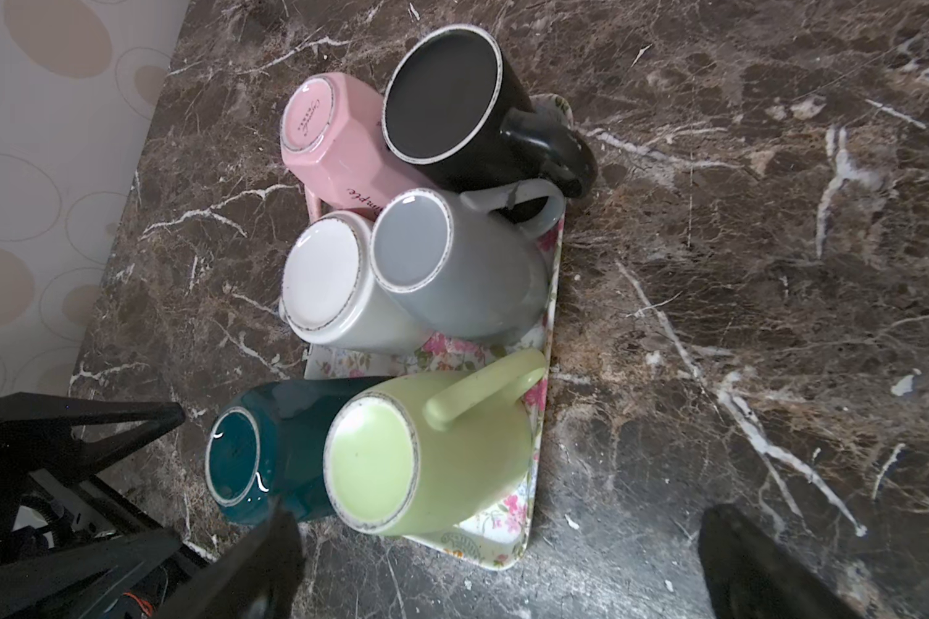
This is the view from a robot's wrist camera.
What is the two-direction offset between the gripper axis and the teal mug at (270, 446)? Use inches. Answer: left: 4.7 inches, then down: 3.1 inches
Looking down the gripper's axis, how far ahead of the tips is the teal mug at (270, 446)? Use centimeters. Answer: around 10.0 centimeters
